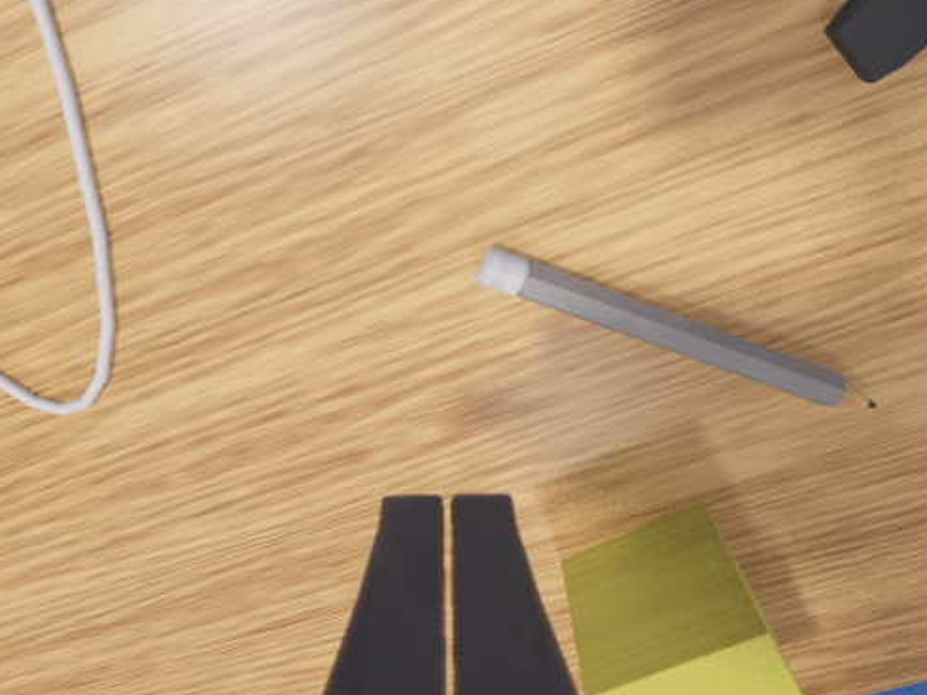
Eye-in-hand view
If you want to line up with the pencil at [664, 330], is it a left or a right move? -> right
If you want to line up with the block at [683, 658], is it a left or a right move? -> right
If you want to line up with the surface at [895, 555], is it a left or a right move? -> right
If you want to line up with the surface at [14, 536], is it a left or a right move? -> left
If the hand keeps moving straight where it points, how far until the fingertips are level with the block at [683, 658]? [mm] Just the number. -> 40
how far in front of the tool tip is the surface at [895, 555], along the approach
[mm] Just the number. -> 83
